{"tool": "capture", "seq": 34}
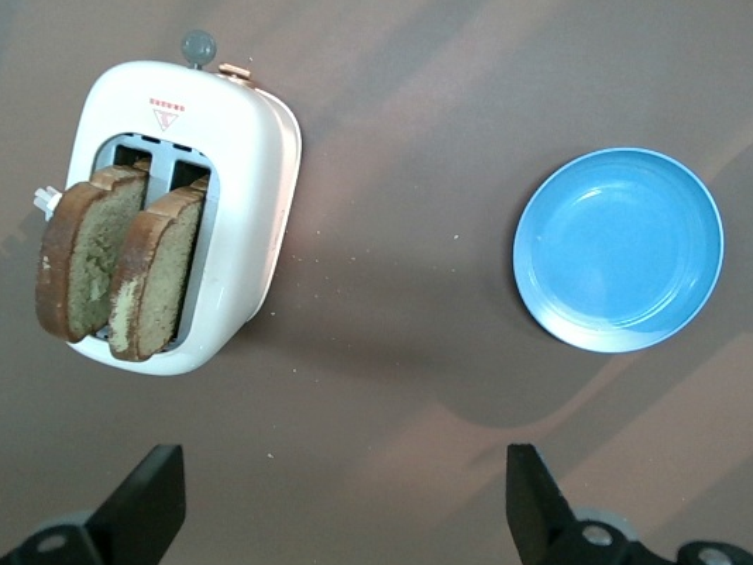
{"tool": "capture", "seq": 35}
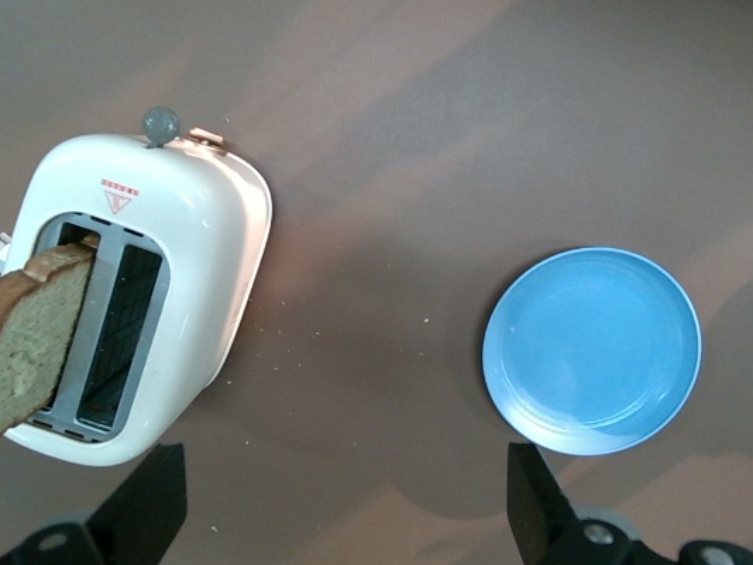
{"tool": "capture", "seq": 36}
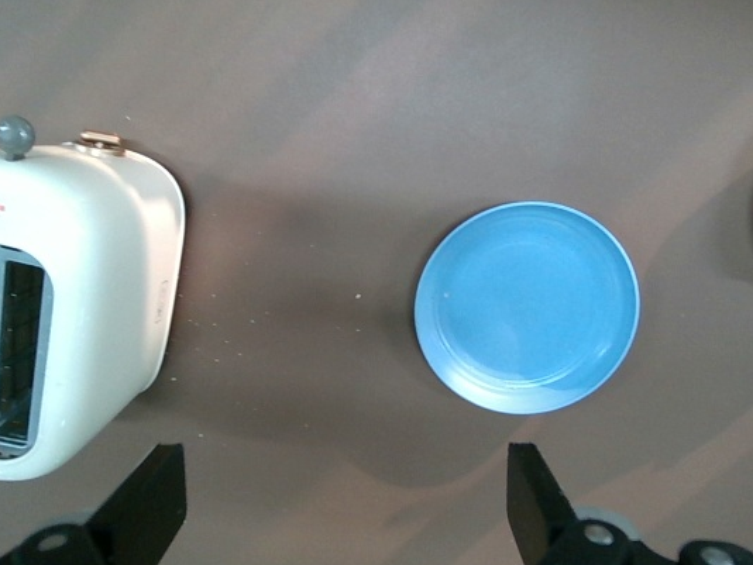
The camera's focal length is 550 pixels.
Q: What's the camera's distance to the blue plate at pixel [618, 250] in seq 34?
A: 539 millimetres
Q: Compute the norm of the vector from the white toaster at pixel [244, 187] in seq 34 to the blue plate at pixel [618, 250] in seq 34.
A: 369 millimetres
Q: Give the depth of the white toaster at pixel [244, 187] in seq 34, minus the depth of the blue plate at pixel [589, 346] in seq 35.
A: -142 millimetres
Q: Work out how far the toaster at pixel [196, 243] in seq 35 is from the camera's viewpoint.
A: 345 millimetres
